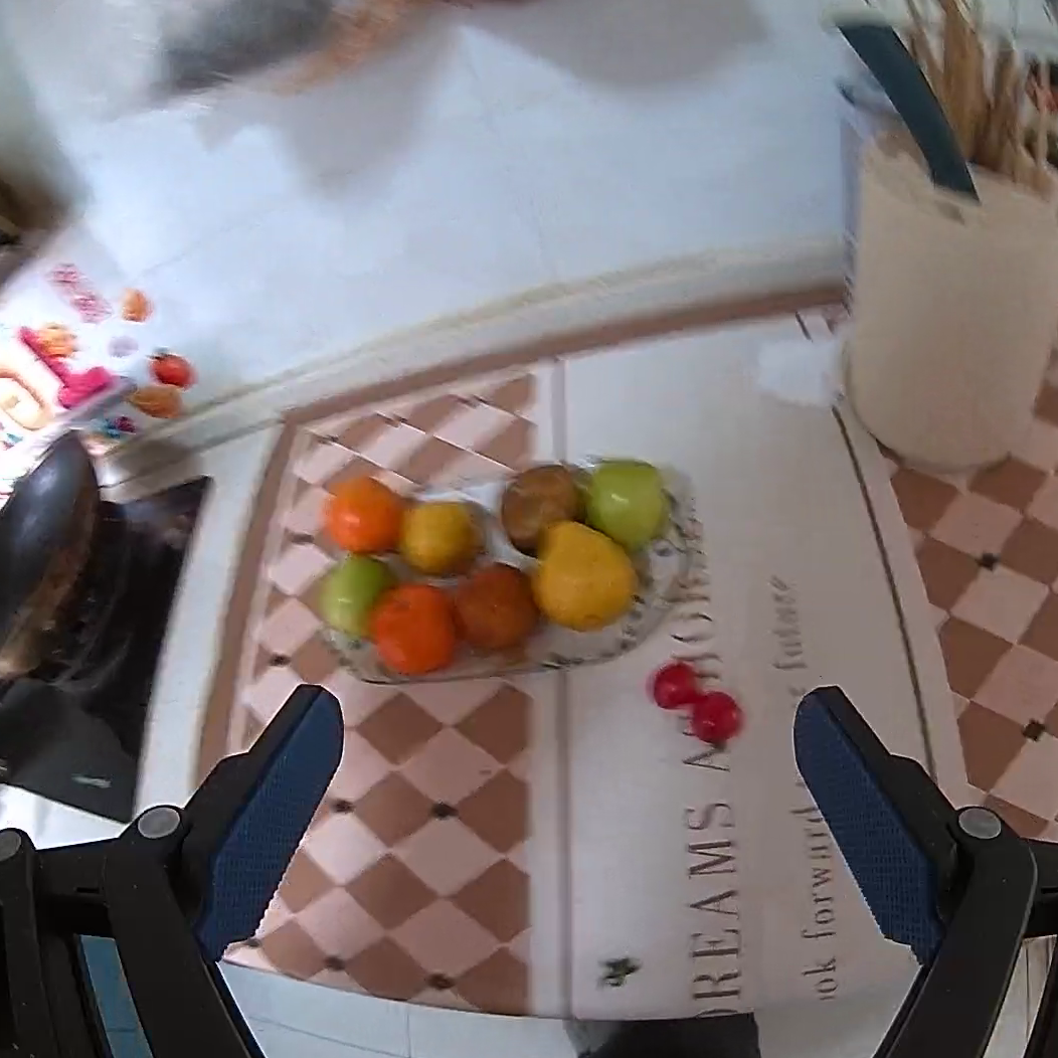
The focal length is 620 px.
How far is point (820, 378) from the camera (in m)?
0.456
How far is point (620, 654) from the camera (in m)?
0.394
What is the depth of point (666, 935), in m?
0.298
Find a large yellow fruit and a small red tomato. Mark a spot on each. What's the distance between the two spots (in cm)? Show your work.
Large yellow fruit: pixel (583, 585), depth ≈ 36.7 cm
Small red tomato: pixel (718, 717), depth ≈ 33.9 cm
Gap in the image plane ≈ 10.8 cm
Depth gap = 36.7 − 33.9 = 2.8 cm
Total distance = √(gap in the image plane² + depth gap²) = √(10.8² + 2.8²) = 11.2 cm
